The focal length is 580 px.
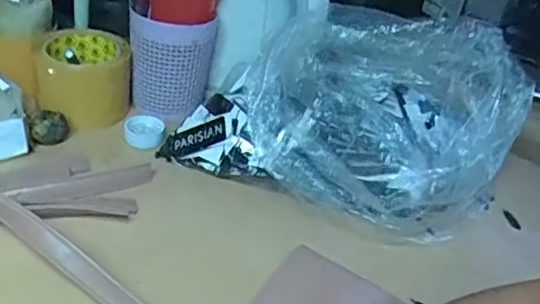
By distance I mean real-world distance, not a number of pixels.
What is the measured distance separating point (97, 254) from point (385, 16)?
0.358m

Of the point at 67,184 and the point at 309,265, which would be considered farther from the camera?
the point at 67,184

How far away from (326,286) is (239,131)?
19.3 centimetres

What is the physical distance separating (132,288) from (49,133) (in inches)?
8.17

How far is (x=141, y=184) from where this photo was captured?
54.0 centimetres

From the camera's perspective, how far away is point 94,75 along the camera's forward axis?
59.7cm

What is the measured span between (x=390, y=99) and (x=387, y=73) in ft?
0.114

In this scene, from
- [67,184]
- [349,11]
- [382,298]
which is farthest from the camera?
[349,11]

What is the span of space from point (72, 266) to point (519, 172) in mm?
503

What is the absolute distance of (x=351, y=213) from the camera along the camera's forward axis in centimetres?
52.8

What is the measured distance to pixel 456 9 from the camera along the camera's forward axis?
1043 mm

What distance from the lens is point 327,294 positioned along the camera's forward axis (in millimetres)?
417

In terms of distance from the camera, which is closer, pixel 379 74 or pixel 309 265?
pixel 309 265

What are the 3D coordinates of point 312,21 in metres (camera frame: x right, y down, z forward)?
(0.041, -0.127, 0.568)

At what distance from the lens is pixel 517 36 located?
110.4 cm

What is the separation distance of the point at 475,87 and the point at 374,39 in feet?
0.384

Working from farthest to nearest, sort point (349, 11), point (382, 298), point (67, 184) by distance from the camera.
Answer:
point (349, 11) → point (67, 184) → point (382, 298)

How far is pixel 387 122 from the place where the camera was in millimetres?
495

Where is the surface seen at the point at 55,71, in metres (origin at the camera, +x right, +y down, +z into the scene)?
(-0.222, -0.084, 0.593)

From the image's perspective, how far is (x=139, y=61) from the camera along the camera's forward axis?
628 mm

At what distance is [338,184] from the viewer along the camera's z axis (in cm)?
52.7

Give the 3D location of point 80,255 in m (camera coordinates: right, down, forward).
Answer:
(-0.144, 0.078, 0.438)
